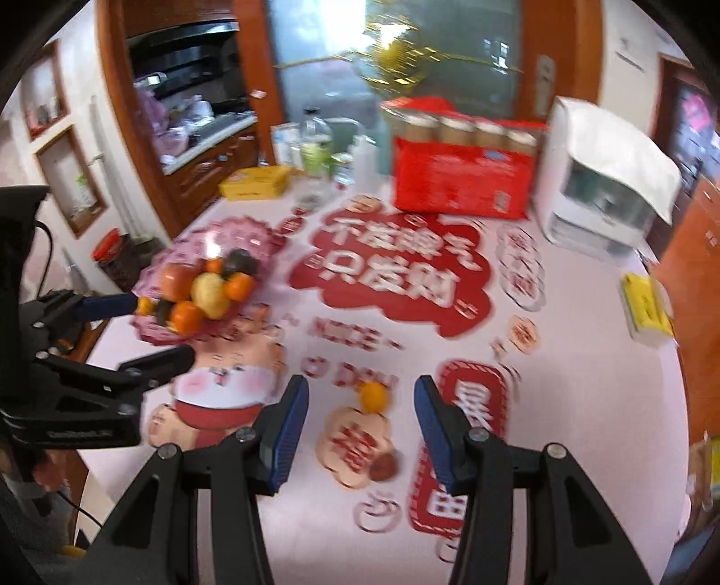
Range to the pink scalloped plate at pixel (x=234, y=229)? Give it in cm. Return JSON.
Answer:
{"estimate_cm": 44.9}
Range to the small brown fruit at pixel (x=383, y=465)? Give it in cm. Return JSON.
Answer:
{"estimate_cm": 25.3}
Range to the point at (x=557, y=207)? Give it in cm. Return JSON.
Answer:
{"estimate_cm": 38.3}
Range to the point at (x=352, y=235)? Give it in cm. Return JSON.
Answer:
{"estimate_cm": 49.0}
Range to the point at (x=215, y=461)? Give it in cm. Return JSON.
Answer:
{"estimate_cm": 6.3}
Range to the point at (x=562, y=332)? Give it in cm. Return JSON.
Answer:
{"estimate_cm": 33.0}
